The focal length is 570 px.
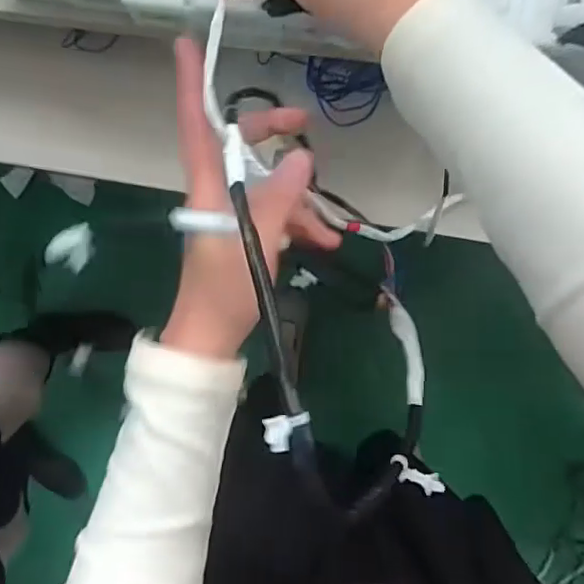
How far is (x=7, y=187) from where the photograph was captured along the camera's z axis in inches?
52.87

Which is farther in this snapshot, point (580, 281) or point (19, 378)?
point (19, 378)

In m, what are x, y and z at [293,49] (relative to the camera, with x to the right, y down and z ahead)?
(-0.002, -0.159, 0.390)

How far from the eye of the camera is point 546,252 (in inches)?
10.32

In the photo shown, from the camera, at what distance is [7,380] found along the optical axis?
80.8 centimetres

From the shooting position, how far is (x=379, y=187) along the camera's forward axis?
465 mm

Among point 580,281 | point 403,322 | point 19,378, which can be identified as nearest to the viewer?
point 580,281

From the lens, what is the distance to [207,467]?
33.3 cm

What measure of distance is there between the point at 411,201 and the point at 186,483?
273 mm

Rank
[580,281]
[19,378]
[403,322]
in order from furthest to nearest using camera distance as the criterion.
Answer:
[19,378], [403,322], [580,281]

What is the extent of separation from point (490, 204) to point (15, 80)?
19.33 inches

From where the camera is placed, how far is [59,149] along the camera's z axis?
0.614m

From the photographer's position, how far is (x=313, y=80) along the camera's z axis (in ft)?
1.393

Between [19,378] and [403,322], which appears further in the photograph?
[19,378]

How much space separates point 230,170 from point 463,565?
0.454 meters

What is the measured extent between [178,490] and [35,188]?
4.094 feet

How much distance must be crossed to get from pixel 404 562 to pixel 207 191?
0.384 meters

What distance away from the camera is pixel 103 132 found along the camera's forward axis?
0.641m

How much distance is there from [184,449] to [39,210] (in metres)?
1.230

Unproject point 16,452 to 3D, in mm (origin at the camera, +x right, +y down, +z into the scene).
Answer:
(-463, 270, 891)

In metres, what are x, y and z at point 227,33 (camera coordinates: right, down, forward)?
(-0.045, -0.168, 0.380)

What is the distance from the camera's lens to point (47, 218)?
1.372 metres
